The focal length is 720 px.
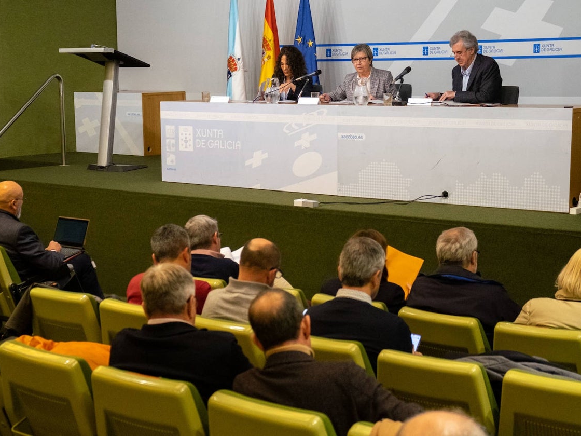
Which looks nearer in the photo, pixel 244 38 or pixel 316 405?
pixel 316 405

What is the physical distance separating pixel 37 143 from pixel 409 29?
4640mm

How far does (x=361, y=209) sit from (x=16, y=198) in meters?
2.18

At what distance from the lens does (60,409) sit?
2.35 metres

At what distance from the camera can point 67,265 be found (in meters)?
4.28

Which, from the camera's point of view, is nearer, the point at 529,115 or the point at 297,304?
the point at 297,304

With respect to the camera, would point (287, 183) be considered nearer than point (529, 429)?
No

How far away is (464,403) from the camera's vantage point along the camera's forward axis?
2114 millimetres

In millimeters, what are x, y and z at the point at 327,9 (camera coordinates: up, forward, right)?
(2317, 7950, 412)

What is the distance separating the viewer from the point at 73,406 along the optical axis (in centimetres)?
227

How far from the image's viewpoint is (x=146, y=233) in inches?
222

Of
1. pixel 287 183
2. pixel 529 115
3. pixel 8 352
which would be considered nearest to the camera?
pixel 8 352

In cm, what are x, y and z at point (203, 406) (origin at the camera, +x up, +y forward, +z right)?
(-53, 203, -25)

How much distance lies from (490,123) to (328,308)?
8.33ft

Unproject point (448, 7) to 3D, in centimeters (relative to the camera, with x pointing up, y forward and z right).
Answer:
(212, 719, 159)

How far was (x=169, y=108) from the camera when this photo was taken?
5858 mm

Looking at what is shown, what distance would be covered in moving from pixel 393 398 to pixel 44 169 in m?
6.01

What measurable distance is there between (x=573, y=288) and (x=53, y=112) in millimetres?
7498

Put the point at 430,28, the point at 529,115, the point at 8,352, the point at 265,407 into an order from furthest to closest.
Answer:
the point at 430,28 → the point at 529,115 → the point at 8,352 → the point at 265,407

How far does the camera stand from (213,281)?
10.6 feet

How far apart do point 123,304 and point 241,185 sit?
292 cm

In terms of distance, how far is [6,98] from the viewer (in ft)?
27.2

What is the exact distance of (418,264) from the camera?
3.98 meters
